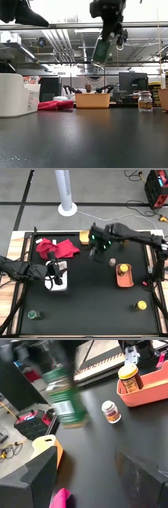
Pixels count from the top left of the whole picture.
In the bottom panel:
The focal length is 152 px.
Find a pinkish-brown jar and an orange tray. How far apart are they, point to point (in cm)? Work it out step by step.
Pinkish-brown jar: at (109, 412), depth ≈ 43.1 cm
Orange tray: at (155, 379), depth ≈ 44.9 cm
Offset in the image plane ≈ 17.3 cm
Depth offset = 44.9 − 43.1 = 1.8 cm
Total distance = √(offset in the image plane² + depth offset²) = √(17.3² + 1.8²) = 17.4 cm
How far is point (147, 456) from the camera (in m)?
0.33
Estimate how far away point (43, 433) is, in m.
2.19
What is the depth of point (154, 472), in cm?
6.7
